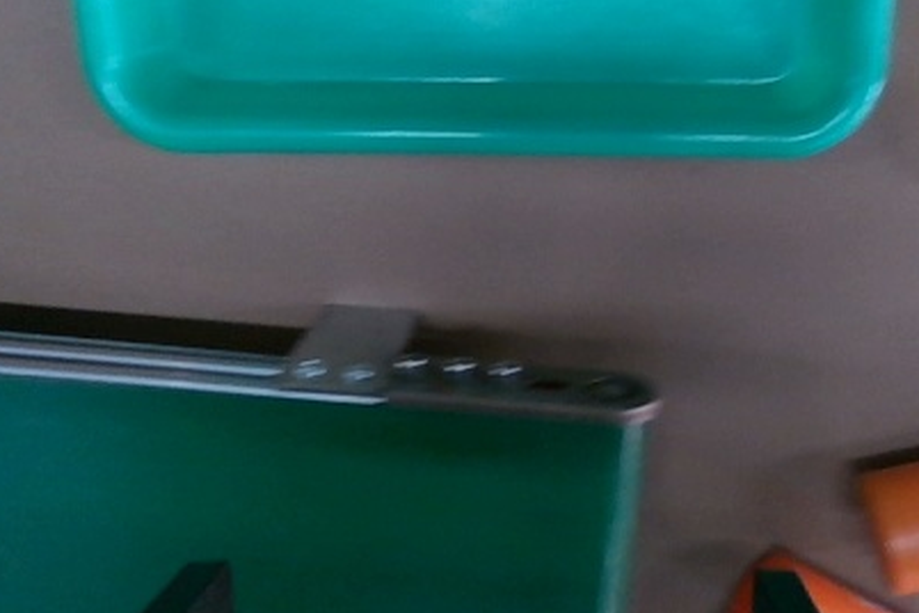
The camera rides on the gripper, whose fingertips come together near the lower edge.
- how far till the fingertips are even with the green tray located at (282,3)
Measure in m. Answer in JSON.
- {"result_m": 0.148}
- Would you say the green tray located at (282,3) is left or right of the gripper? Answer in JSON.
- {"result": "left"}
